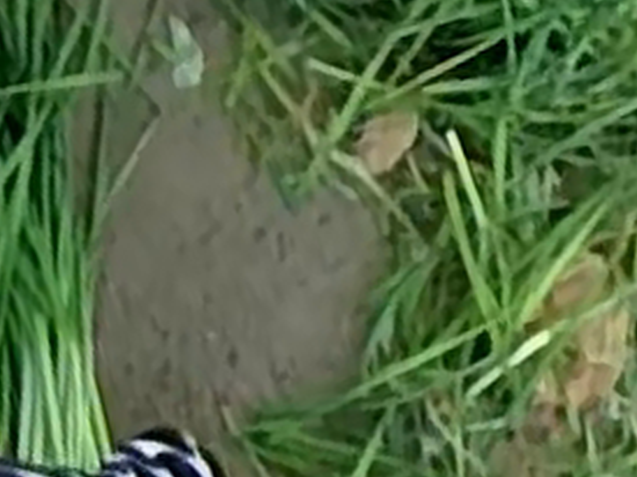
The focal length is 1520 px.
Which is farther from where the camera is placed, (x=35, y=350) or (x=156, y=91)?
(x=156, y=91)

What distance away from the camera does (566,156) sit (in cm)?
90.8

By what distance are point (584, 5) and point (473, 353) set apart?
21.4 cm

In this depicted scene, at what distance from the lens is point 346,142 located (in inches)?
36.52

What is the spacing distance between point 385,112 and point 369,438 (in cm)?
20.1

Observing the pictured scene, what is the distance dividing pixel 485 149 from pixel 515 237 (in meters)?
0.06

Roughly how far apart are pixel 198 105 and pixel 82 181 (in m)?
0.09

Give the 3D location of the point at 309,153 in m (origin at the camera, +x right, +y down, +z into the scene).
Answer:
(-0.006, -0.052, 0.928)

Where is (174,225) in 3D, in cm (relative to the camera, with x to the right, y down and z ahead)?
(-8.7, -0.8, 92.5)

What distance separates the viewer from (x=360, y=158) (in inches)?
36.37

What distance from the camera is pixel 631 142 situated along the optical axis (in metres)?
0.91

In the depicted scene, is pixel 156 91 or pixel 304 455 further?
pixel 156 91

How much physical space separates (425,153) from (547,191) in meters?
0.08

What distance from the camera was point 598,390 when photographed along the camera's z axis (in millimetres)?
868

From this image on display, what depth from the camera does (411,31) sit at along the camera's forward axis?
36.13 inches

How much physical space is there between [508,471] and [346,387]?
101 millimetres

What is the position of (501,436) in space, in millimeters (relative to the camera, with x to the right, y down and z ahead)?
(102, 110, 857)

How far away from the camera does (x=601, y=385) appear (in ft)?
2.85

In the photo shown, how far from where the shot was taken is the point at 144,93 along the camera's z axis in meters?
0.95

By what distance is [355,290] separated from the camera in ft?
2.94
